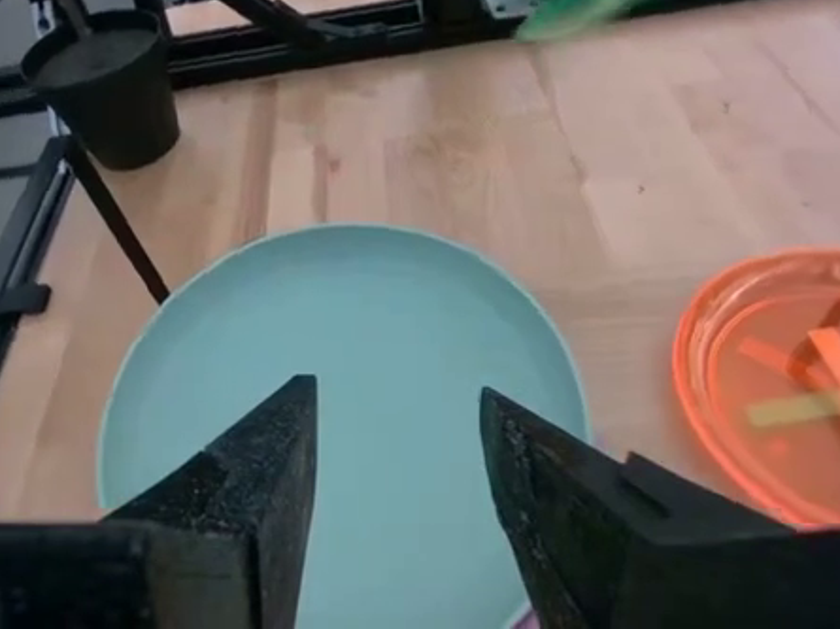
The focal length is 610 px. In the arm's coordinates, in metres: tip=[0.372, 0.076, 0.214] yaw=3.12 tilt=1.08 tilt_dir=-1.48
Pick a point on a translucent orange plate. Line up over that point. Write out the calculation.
Translucent orange plate: at (791, 441)
Where the gripper would land: (449, 599)
Error right in the image ≈ 0.148 m
Error up in the image ≈ 0.062 m
Image right, in the arm's axes = (cos(yaw), sin(yaw)) = (cos(3.12), sin(3.12)) = (-1.000, 0.022)
Image up, in the arm's axes = (-sin(yaw), cos(yaw)) = (-0.022, -1.000)
Move = error right × image right + error up × image up = 0.148 × (-1.000, 0.022) + 0.062 × (-0.022, -1.000) = (-0.149, -0.059) m
Goal = tip + move = (0.372, 0.076) + (-0.149, -0.059) = (0.223, 0.017) m
Distance to move = √((-0.149)² + (-0.059)²) = 0.160 m
Lined up already (within 0.02 m)? 0.160 ≥ 0.02, so no
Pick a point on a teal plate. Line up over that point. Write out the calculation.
Teal plate: at (369, 306)
Where the gripper would land: (449, 599)
Error right in the image ≈ -0.023 m
Error up in the image ≈ 0.127 m
Image right, in the arm's axes = (cos(yaw), sin(yaw)) = (cos(3.12), sin(3.12)) = (-1.000, 0.022)
Image up, in the arm's axes = (-sin(yaw), cos(yaw)) = (-0.022, -1.000)
Move = error right × image right + error up × image up = -0.023 × (-1.000, 0.022) + 0.127 × (-0.022, -1.000) = (0.020, -0.128) m
Goal = tip + move = (0.372, 0.076) + (0.020, -0.128) = (0.392, -0.052) m
Distance to move = √(0.020² + (-0.128)²) = 0.130 m
Lined up already (within 0.02 m)? 0.130 ≥ 0.02, so no
